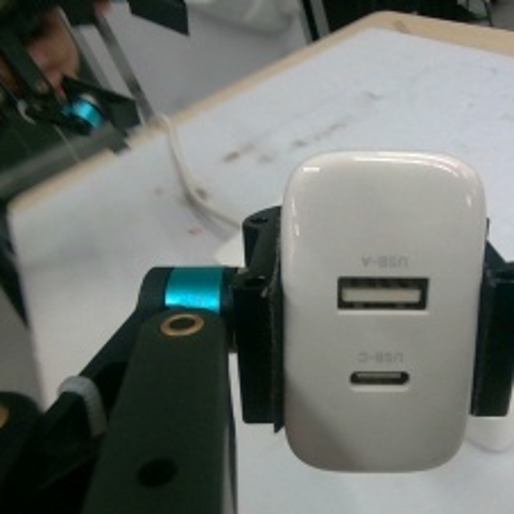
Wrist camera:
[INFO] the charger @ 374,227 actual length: 6.0 cm
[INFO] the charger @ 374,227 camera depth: 8.6 cm
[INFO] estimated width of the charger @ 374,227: 3.5 cm
